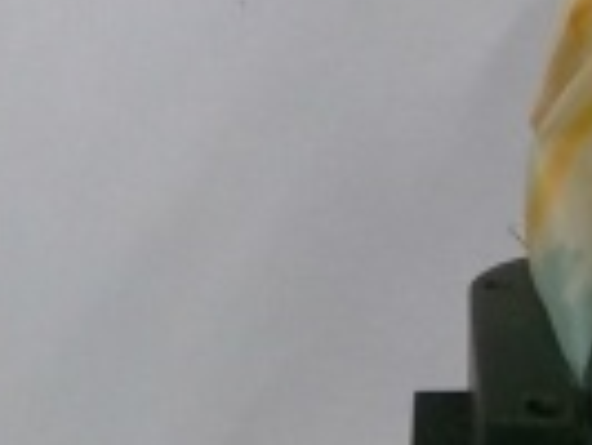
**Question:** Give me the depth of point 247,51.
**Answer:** 9.3 in from the camera.

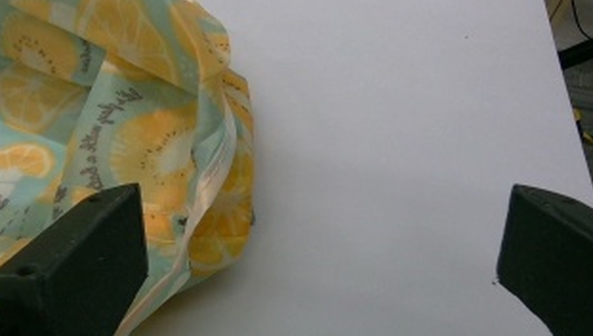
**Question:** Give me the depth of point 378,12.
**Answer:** 11.4 in from the camera.

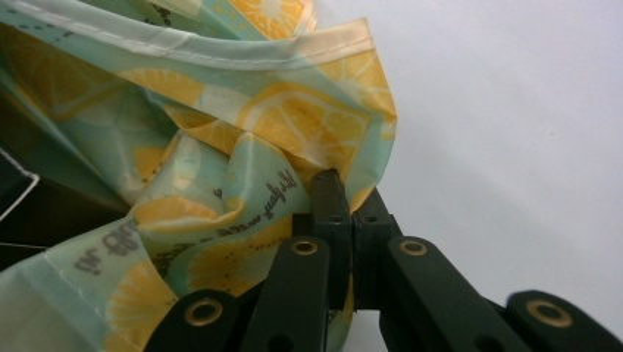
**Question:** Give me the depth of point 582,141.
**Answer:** 6.0 in from the camera.

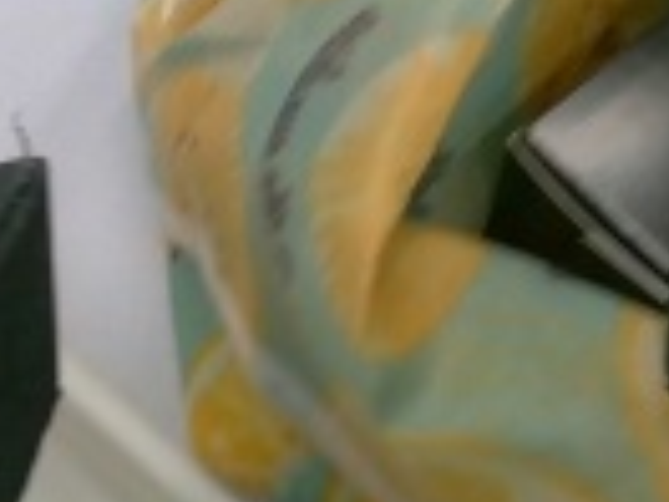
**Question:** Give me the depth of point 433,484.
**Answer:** 4.8 in from the camera.

